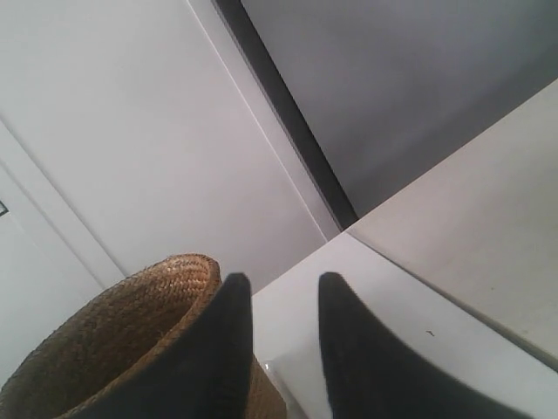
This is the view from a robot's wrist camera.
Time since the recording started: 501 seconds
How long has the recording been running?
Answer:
501 seconds
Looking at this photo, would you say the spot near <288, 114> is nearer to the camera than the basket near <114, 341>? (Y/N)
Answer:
N.
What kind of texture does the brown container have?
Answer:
It has a woven, wicker-like texture.
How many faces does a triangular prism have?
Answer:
Five faces
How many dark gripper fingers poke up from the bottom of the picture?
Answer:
Two
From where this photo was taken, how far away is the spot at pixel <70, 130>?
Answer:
112.4 cm.
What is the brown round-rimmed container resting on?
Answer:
It is resting on a pale, white surface.
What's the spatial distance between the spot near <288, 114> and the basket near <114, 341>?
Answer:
78.0 cm.
